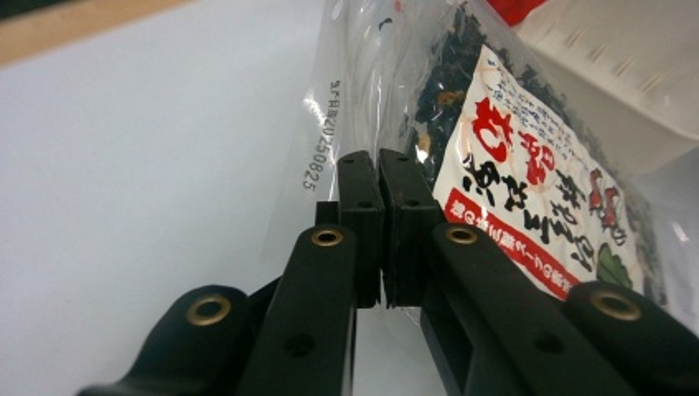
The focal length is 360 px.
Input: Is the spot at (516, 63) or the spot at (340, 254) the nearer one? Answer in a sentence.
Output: The spot at (340, 254) is closest.
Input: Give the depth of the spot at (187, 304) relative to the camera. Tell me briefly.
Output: 61 mm, roughly.
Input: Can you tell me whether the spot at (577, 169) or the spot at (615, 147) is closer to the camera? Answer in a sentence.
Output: It's the spot at (577, 169).
